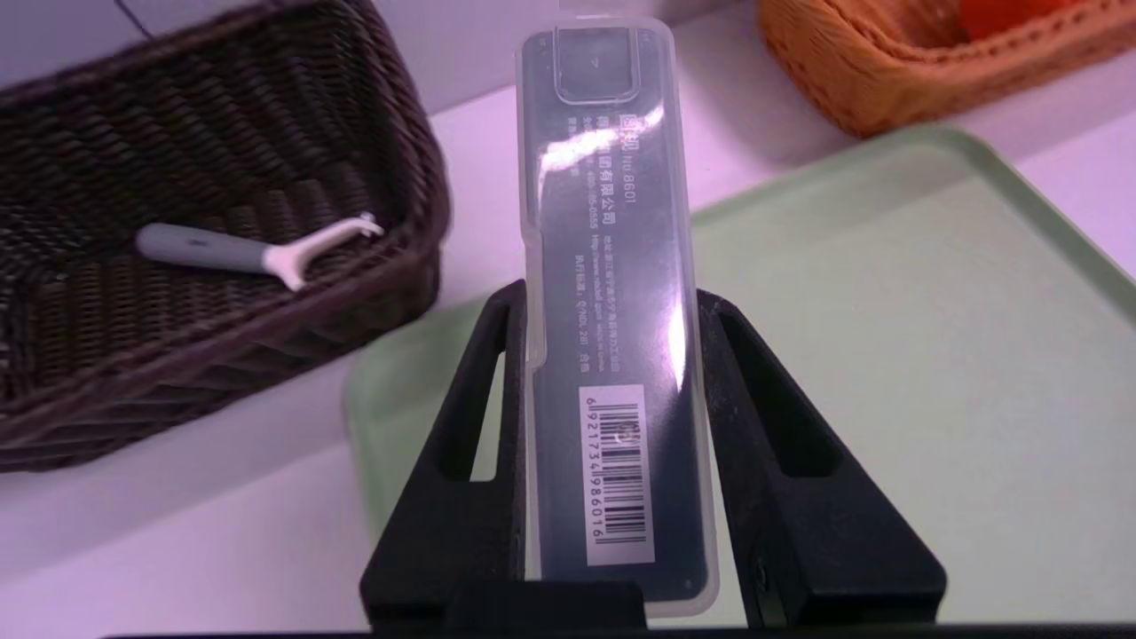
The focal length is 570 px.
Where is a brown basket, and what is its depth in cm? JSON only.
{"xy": [242, 130], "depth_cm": 34.0}
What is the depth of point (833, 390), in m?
0.277
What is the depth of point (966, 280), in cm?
29.4
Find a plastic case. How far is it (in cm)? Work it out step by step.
Location: (621, 504)
Endpoints: (528, 324), (696, 313)
Size in pixels = sqrt((696 - 528)^2 + (324 - 313)^2) = 168 px
Physical size: about 4.5 cm
Depth = focal length * physical size / size in pixels = 570 * 4.5 / 168 = 15.3 cm
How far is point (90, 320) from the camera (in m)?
0.343
